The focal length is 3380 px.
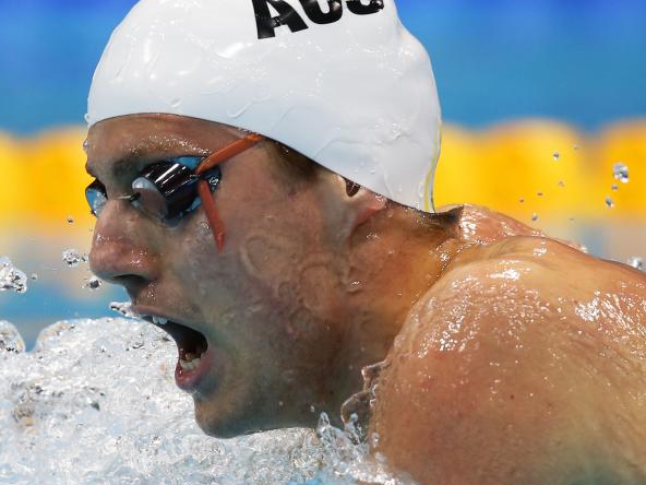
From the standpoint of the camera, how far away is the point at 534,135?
605 inches

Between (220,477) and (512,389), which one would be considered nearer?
(512,389)

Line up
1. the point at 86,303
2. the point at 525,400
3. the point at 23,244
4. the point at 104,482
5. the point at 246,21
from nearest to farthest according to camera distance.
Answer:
the point at 525,400, the point at 246,21, the point at 104,482, the point at 86,303, the point at 23,244

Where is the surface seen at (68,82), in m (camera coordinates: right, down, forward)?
(-1.57, -0.98, 20.86)

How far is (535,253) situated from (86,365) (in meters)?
1.85

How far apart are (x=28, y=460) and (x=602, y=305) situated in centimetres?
193

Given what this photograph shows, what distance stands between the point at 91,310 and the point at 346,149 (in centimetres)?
681

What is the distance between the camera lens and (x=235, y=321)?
13.4 feet

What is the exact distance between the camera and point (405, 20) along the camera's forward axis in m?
24.2

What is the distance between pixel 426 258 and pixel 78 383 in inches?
59.5

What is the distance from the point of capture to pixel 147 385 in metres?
5.56

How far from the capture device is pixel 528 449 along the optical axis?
3592 mm

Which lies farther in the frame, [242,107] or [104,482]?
[104,482]

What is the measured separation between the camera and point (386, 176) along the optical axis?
4252mm

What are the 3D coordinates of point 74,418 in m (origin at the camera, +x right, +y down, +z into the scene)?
(-0.41, 0.29, 5.58)

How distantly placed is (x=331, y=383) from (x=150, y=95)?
0.43 m

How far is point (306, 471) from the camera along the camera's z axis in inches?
177

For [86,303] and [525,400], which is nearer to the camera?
[525,400]

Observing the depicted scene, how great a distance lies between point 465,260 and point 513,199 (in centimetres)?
1072

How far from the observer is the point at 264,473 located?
16.1 feet

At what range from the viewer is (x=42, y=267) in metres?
12.4

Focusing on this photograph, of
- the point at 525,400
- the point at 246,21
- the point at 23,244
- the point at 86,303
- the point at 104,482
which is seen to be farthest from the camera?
the point at 23,244

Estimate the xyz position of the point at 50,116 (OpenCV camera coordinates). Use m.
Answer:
(-1.52, -0.70, 18.88)
